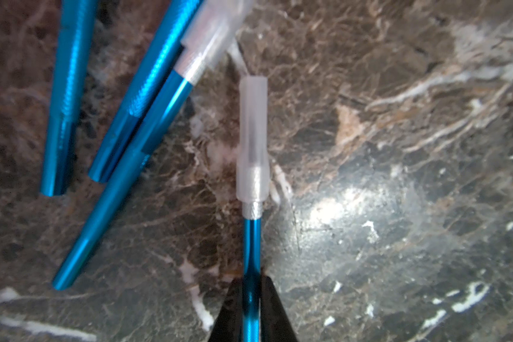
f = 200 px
Along the viewing direction, how far away is the blue carving knife at (252, 245)? Answer in centimeters. No need to be exact.
approximately 8 centimetres
